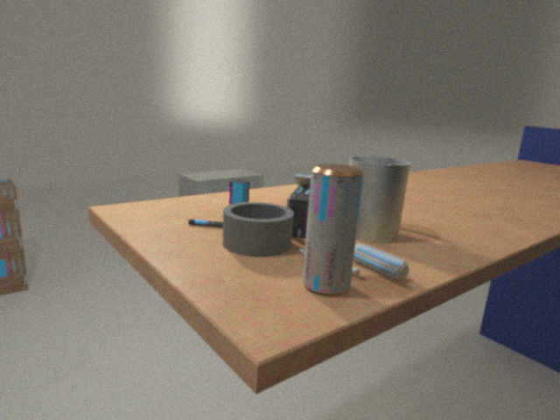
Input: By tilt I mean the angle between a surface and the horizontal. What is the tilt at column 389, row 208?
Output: 89°.
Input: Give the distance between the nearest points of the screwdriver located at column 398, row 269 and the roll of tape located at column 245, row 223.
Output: 46 mm.
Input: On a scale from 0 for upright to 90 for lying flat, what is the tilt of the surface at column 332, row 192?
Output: 0°.
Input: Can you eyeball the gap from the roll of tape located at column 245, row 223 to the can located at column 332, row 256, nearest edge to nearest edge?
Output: 73 mm.
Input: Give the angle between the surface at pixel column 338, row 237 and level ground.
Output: 90°.
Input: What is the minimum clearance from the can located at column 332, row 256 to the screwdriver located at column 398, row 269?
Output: 49 mm.
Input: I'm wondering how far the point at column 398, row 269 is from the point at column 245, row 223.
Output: 192 mm.
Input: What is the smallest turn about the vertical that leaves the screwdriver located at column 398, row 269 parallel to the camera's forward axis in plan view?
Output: 39°.
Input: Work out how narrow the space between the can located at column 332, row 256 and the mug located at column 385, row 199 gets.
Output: 142 mm.
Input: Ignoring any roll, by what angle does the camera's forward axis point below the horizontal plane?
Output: 16°.
